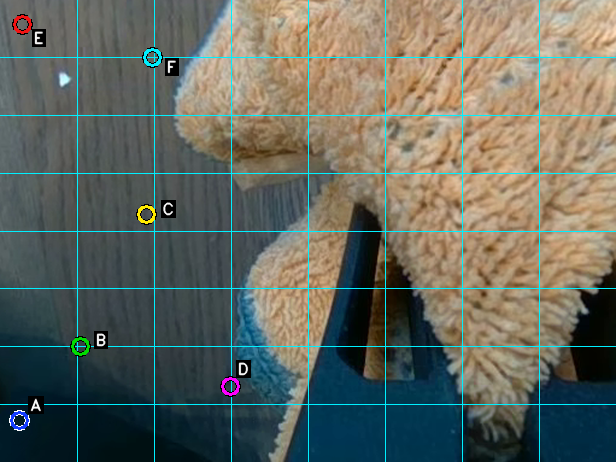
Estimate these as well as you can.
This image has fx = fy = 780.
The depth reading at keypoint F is 16.7 in.
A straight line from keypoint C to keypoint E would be 4.8 in long.
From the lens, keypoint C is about 18.6 in away.
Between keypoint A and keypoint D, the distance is 5.0 in.
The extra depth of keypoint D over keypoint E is 3.9 in.
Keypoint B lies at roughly 20.8 in from the camera.
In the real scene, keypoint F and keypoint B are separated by 8.0 in, point to point.
